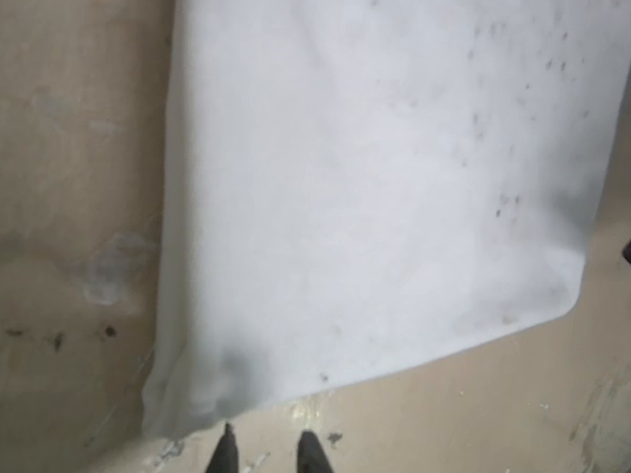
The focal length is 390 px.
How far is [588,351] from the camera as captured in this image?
0.999 feet

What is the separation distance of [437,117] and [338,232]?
1.90 inches

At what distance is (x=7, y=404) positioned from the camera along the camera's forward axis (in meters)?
0.075

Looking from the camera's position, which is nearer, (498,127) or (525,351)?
(498,127)

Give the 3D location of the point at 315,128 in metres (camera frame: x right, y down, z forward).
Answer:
(-0.001, -0.025, 0.095)

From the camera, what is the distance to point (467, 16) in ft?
0.402

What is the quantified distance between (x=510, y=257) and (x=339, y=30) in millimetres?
127

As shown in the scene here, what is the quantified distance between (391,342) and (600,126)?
6.17 inches

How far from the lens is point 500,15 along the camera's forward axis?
13.4 cm

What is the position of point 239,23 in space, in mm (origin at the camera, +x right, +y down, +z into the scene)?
(-16, -42, 79)

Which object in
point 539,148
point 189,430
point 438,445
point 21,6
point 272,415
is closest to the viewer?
point 21,6

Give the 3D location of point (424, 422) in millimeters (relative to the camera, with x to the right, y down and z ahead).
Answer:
(47, 77, 180)

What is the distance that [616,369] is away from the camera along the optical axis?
359 millimetres

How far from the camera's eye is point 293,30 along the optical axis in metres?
0.086

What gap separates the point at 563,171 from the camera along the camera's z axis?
0.191m

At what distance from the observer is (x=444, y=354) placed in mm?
160

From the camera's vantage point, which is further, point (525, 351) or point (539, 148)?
point (525, 351)

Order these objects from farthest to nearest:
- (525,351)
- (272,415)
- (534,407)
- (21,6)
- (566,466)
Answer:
(566,466) > (534,407) > (525,351) > (272,415) > (21,6)

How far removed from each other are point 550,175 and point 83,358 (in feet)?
0.625

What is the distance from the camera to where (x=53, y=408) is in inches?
3.18

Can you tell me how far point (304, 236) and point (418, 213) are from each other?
4.5 cm

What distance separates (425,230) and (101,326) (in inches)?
3.92

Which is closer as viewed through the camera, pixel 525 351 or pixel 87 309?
pixel 87 309
